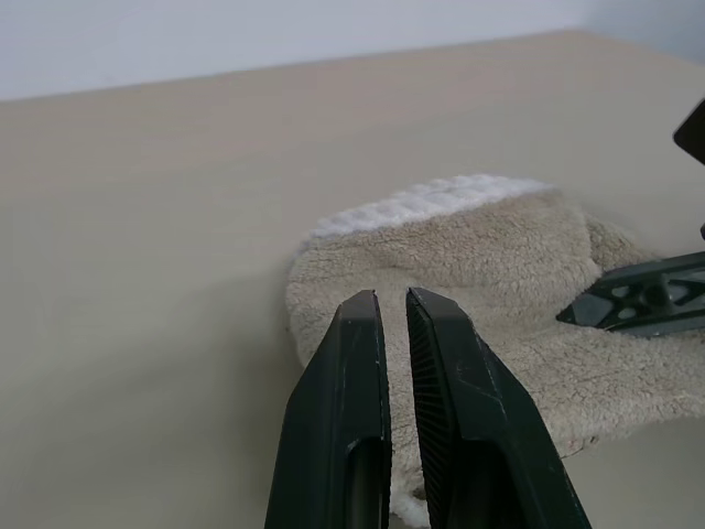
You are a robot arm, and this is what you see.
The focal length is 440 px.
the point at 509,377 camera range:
7 cm
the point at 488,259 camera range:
17 cm
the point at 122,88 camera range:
42 cm
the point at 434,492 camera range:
7 cm
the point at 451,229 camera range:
18 cm
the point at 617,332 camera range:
16 cm
